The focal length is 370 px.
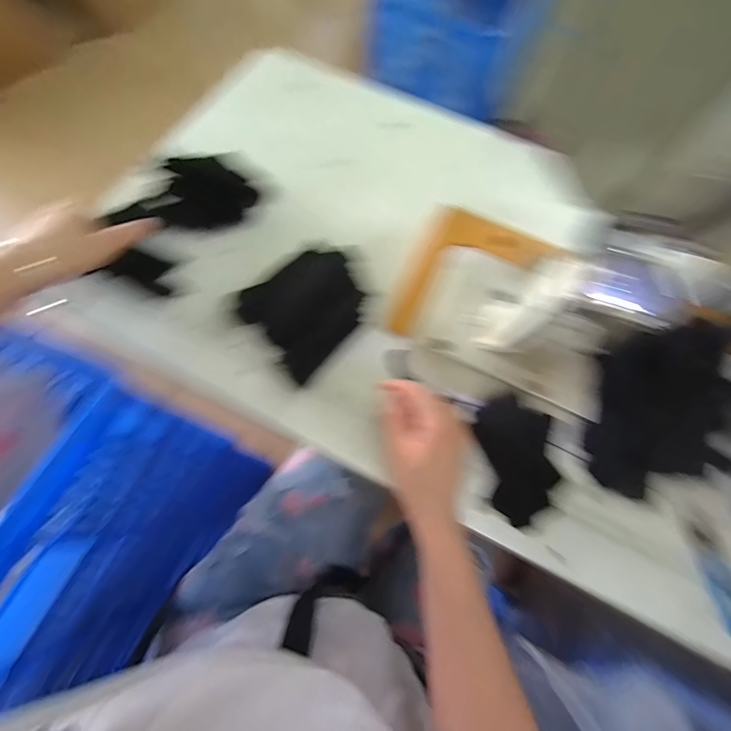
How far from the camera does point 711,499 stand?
1.216 feet

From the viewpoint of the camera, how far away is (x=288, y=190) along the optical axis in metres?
0.50

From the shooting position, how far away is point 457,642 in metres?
0.33

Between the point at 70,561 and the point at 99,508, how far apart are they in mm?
62

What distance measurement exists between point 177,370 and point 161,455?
14.2cm

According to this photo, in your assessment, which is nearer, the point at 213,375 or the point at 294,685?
the point at 294,685

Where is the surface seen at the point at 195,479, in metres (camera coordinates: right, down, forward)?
(-0.279, 0.185, 0.629)

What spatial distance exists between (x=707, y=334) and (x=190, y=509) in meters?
0.76

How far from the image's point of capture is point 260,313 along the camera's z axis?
16.78 inches

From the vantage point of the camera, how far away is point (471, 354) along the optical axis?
1.352 feet

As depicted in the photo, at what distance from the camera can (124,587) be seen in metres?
0.55

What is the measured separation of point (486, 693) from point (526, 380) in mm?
274

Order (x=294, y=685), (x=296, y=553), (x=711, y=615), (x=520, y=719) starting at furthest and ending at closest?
(x=296, y=553) → (x=711, y=615) → (x=520, y=719) → (x=294, y=685)

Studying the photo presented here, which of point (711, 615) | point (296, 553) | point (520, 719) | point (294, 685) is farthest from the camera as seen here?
point (296, 553)

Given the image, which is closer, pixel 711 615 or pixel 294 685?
pixel 294 685

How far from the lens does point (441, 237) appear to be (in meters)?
0.46

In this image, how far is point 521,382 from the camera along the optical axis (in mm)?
396

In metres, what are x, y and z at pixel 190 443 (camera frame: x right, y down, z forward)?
(-0.259, 0.114, 0.567)

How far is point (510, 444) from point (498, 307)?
0.491ft

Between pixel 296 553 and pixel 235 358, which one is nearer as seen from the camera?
pixel 235 358

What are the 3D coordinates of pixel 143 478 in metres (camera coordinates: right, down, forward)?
(-0.286, 0.144, 0.496)

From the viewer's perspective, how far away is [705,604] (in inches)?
13.74

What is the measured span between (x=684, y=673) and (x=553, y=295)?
0.59m
